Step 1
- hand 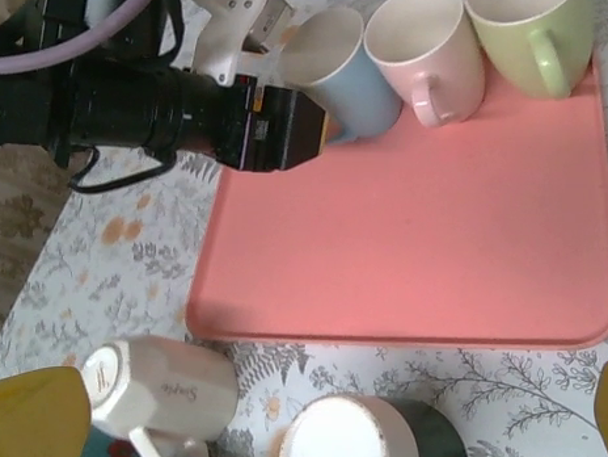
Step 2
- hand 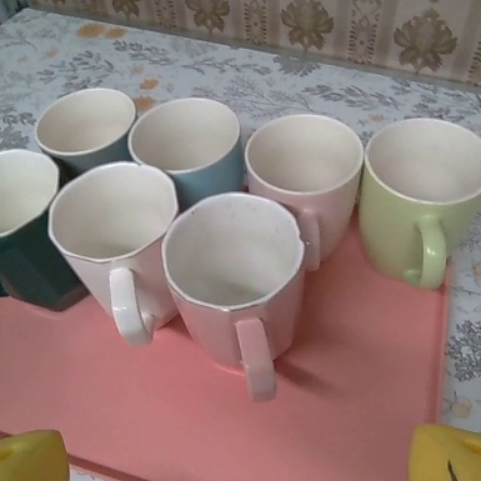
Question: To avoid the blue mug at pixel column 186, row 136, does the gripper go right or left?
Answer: right

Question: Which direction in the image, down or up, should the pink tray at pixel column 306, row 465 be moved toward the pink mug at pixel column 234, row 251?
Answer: up

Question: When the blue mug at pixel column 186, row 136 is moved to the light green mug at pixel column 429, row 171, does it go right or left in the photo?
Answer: right

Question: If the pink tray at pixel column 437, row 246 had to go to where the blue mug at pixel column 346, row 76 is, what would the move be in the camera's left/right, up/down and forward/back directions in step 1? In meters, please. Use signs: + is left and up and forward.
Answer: 0.07, 0.13, 0.00

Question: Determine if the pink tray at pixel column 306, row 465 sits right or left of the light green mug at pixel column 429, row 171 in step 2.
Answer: left

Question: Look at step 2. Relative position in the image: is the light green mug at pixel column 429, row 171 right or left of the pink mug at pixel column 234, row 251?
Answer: right

